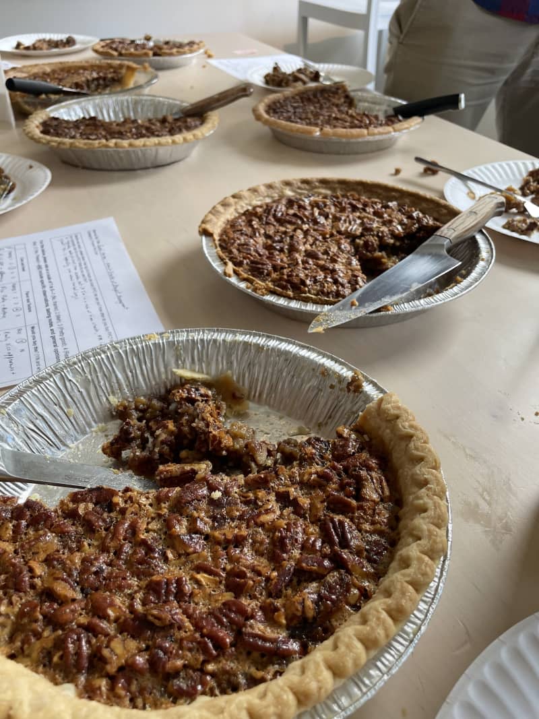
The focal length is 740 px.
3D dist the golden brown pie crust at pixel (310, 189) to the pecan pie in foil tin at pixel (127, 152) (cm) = 20
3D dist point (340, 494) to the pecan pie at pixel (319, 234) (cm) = 29
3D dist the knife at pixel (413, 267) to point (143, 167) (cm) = 37
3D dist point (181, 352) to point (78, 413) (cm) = 8
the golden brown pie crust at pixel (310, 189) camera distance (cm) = 74
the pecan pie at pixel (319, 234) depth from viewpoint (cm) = 67
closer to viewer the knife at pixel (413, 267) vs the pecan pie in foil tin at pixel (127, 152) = knife
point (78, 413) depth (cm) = 52
